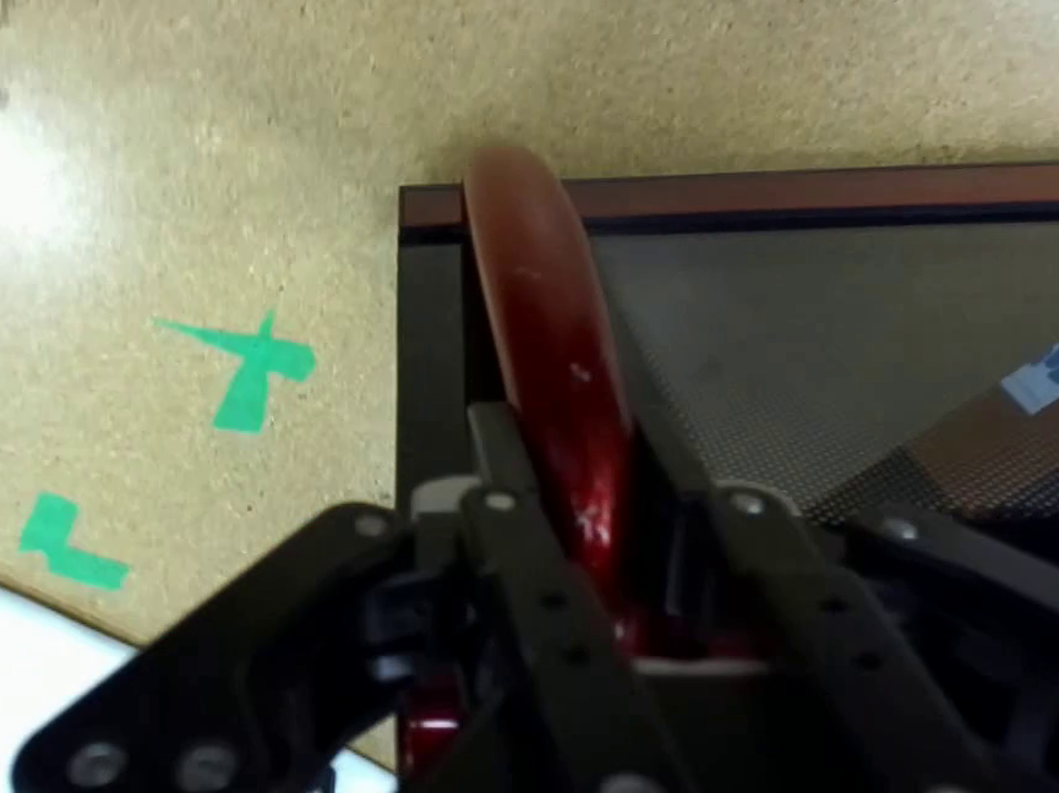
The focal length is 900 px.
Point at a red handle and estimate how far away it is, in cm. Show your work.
Pixel: (540, 291)
Opposite edges: (515, 411), (623, 386)
Apparent span = √((623 − 515)² + (411 − 386)²) = 111 px
Actual span ≈ 1.9 cm
Depth = focal length × actual span / apparent span = 900 × 1.9 / 111 = 15.4 cm
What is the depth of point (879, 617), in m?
0.096
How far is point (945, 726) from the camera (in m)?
0.077
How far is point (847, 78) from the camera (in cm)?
37.1
